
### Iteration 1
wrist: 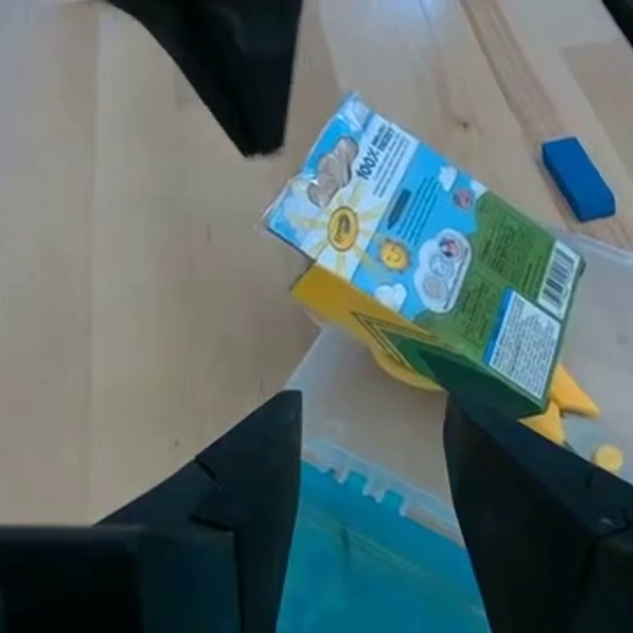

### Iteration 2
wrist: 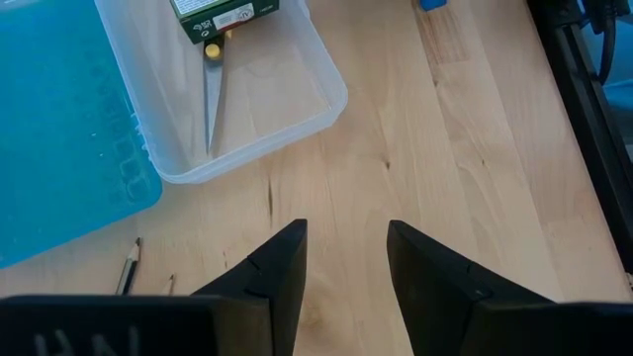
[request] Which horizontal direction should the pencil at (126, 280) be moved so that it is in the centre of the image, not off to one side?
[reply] right
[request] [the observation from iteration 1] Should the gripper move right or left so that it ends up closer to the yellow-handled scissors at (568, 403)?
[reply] right
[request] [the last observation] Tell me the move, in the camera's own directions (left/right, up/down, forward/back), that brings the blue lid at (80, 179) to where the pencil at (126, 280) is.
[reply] right by 0.038m, down by 0.069m, back by 0.008m
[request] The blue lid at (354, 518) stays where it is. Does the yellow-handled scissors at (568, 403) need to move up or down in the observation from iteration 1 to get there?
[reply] down
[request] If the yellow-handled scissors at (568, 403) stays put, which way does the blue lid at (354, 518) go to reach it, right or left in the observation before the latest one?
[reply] right
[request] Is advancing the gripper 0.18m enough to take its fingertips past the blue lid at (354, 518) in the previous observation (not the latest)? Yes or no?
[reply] yes
